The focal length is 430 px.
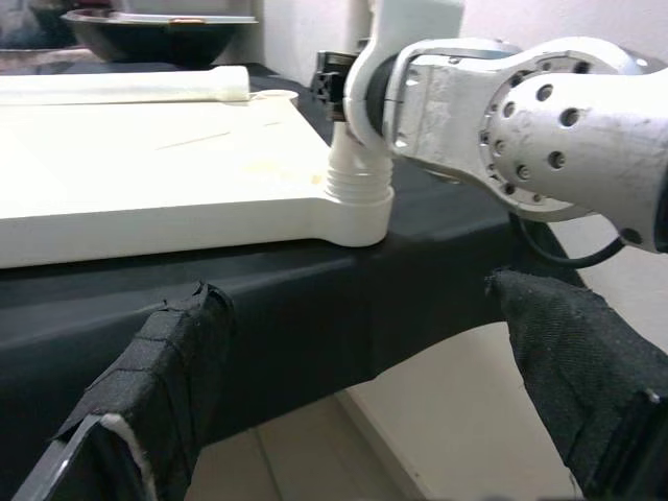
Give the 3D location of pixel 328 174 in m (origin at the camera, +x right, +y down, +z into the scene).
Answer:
(-0.007, -0.047, 0.268)

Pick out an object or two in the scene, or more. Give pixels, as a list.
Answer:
- dark bowl [157,31]

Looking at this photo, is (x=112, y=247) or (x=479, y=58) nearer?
(x=479, y=58)

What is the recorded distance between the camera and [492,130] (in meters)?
0.163

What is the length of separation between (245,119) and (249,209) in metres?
0.225

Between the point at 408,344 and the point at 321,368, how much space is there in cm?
7.0

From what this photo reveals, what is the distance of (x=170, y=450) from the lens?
70mm

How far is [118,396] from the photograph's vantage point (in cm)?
6.3

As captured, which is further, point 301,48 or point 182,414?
point 301,48

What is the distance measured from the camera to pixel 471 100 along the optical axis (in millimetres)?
168

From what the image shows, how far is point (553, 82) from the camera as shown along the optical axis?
14.1 centimetres

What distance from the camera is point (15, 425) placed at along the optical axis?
0.197m

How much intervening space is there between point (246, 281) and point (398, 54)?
5.74 inches

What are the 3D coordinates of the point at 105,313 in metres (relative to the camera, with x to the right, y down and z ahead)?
(-0.123, 0.033, 0.220)

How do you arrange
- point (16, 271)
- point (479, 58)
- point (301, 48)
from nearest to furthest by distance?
point (479, 58) → point (16, 271) → point (301, 48)

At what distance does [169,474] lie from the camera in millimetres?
70

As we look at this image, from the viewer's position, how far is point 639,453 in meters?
0.061

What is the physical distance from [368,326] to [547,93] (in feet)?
0.595
